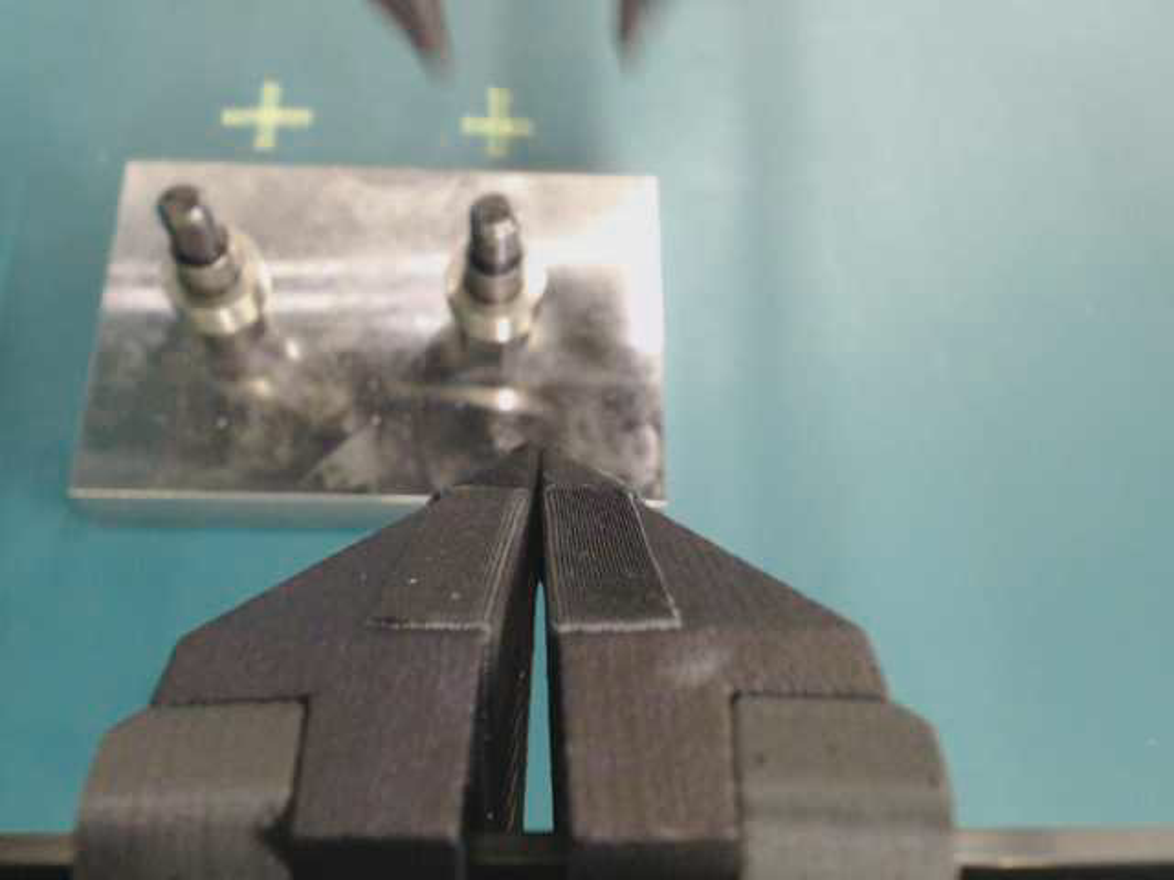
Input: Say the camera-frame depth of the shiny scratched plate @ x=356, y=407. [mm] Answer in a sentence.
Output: Seen from the camera, the shiny scratched plate @ x=356, y=407 lies at a depth of 300 millimeters.
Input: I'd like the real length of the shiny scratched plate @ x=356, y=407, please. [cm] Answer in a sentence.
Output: Tip to tip, the shiny scratched plate @ x=356, y=407 measures about 14.8 centimeters.
